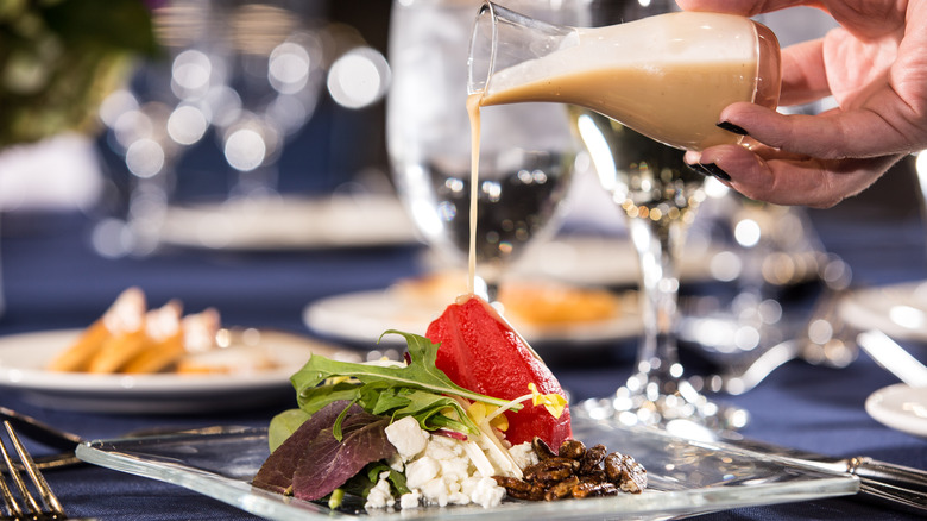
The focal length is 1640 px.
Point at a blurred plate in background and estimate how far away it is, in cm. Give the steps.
Pixel: (422, 311)
Edges: (303, 315), (638, 325)
Size in the image = √((638 - 303)² + (325 - 315)²) = 335 px
True size ≈ 17.3 cm
Distance from the camera = focal length · true size / size in the image = 1640 · 17.3 / 335 = 84.7 cm
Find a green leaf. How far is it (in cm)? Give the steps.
Pixel: (392, 375)
Edges: (295, 375), (521, 406)
Size in the image = √((521 - 295)² + (406 - 375)²) = 228 px
True size ≈ 7.5 cm
Distance from the camera = focal length · true size / size in the image = 1640 · 7.5 / 228 = 53.9 cm
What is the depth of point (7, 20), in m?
0.963
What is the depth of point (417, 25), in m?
0.754
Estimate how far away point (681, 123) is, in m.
0.582
